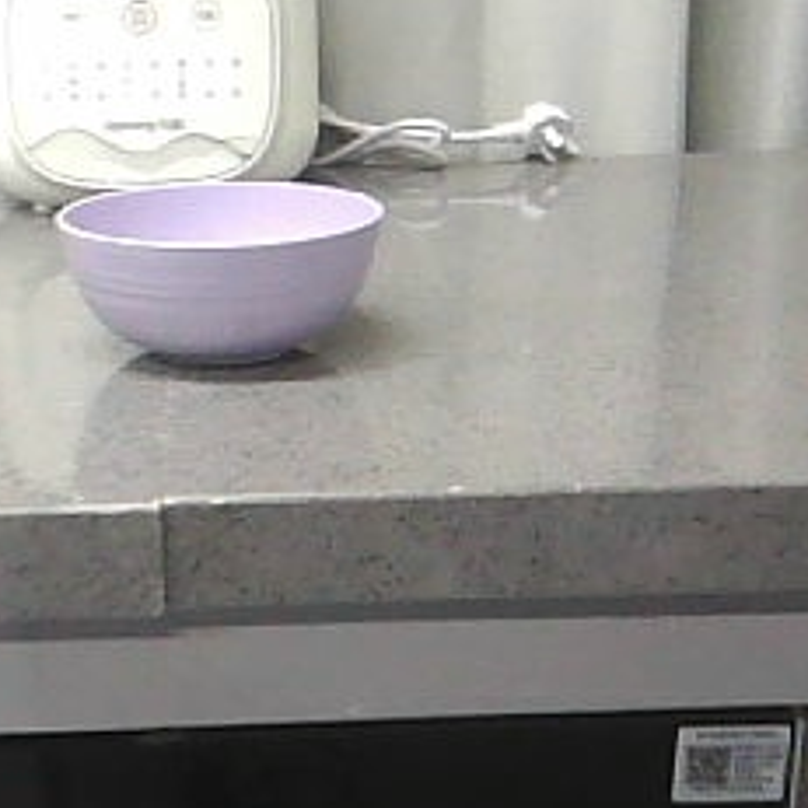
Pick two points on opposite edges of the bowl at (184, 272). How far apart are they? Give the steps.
Real size: about 11.8 cm
Edge pixels: (71, 272), (369, 272)
Size in the image = 369 - 71 = 298 px
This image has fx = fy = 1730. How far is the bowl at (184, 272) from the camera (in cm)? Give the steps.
Depth = focal length * real size / size in the image = 1730 * 11.8 / 298 = 68.5 cm
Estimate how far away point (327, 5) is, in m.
1.13
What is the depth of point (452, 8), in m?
1.14
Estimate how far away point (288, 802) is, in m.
0.62
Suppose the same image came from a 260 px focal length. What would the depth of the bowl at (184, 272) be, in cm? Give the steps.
Depth = focal length * real size / size in the image = 260 * 11.8 / 298 = 10.3 cm
